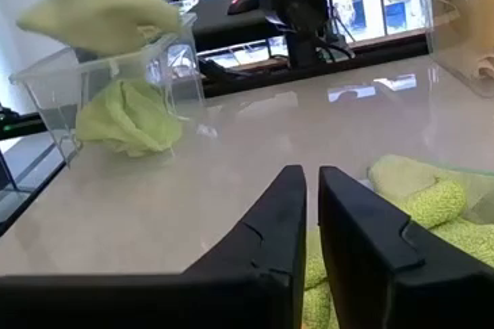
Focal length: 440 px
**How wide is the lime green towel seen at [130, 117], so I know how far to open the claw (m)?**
0.12 m

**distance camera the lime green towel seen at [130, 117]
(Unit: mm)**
532 mm

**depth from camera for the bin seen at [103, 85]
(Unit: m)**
0.52 m

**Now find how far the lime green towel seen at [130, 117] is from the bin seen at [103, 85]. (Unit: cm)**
5 cm

